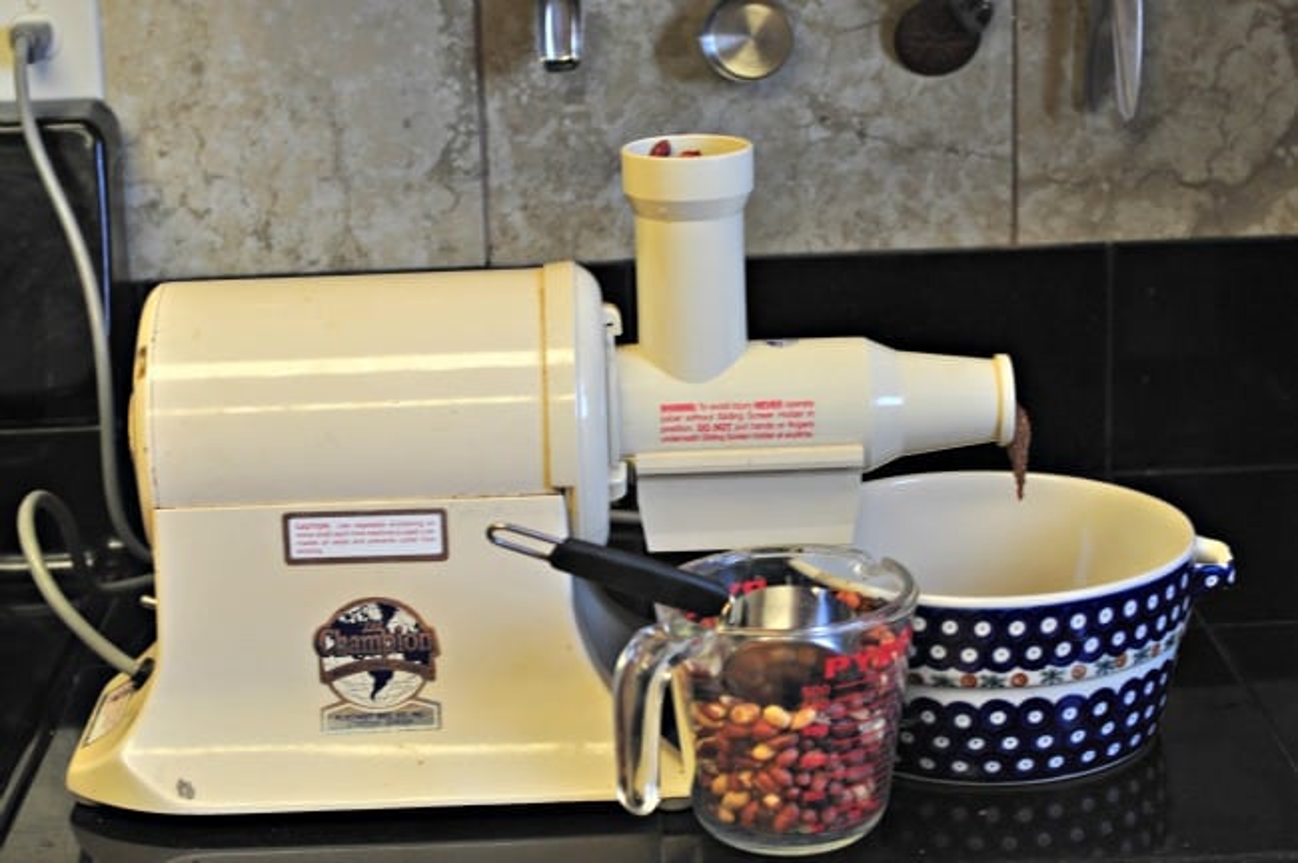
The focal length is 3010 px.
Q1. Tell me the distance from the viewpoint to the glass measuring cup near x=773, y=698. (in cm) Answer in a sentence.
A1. The estimated depth of the glass measuring cup near x=773, y=698 from the camera is 134.4 cm.

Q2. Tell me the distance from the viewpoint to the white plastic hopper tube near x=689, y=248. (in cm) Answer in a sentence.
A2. The estimated depth of the white plastic hopper tube near x=689, y=248 from the camera is 140.9 cm.

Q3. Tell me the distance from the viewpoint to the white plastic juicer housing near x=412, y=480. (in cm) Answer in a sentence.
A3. The estimated depth of the white plastic juicer housing near x=412, y=480 from the camera is 138.2 cm.

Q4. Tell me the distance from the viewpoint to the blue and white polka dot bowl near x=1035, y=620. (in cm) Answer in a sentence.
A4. The estimated depth of the blue and white polka dot bowl near x=1035, y=620 from the camera is 138.6 cm.

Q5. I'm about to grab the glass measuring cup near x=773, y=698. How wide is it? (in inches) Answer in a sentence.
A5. Width-wise, the glass measuring cup near x=773, y=698 comes in at 5.5 in.

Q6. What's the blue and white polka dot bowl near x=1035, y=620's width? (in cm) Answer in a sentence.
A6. To fit around the blue and white polka dot bowl near x=1035, y=620, the fingers should spread 17.0 cm.

